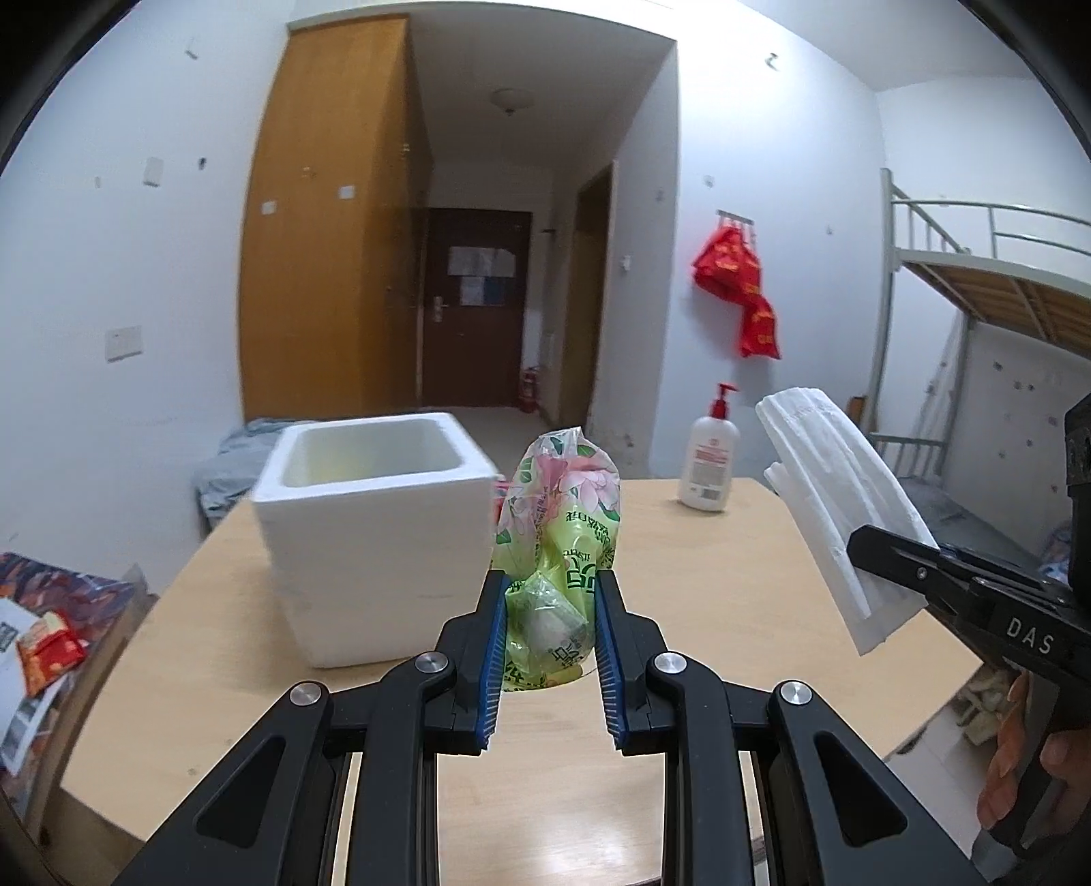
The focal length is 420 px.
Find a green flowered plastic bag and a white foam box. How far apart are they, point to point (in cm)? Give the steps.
Green flowered plastic bag: at (558, 524), depth ≈ 12.2 cm
White foam box: at (373, 512), depth ≈ 26.0 cm
Offset in the image plane ≈ 11.9 cm
Depth offset = 26.0 − 12.2 = 13.8 cm
Distance = √(offset in the image plane² + depth offset²) = √(11.9² + 13.8²) = 18.2 cm
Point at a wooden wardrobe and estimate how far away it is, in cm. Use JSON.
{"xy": [342, 158], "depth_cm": 119.0}
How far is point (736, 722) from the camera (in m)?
0.064
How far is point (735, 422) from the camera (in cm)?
188.4
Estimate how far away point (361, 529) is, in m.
0.260
